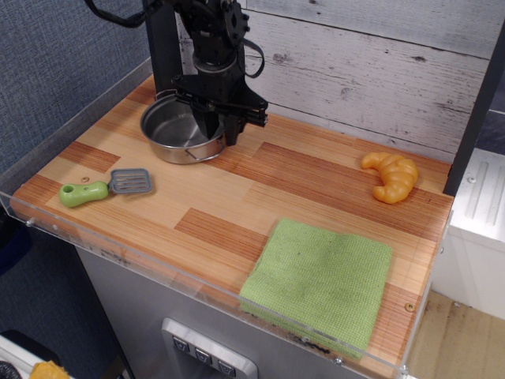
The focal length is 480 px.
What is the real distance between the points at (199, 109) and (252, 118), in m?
0.055
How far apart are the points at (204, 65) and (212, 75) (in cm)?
1.2
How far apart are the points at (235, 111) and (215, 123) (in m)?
0.056
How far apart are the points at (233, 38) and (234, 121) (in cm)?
9.3
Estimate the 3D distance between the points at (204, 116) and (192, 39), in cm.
9.6
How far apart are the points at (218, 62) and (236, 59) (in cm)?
1.9
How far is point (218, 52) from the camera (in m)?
0.410
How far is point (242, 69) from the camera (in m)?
0.471
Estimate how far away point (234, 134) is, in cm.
49.2
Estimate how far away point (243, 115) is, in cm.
47.7
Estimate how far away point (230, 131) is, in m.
0.490
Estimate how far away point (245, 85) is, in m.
0.474
